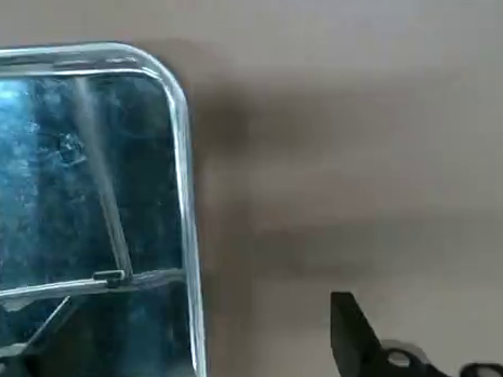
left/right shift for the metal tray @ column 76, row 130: left by 60 mm
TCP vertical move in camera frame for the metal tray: up
